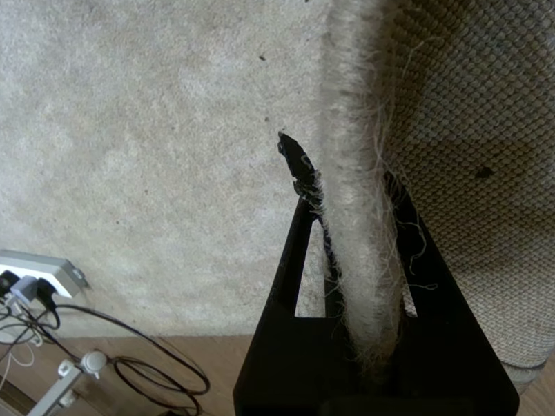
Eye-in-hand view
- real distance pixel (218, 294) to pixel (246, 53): 32cm.
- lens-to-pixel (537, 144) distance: 12cm.
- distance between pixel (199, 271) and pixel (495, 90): 45cm.
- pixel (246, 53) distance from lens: 31cm.
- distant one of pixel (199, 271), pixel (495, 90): Pixel (199, 271).
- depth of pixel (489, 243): 15cm.
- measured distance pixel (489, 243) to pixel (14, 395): 166cm.
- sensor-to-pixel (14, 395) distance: 144cm.
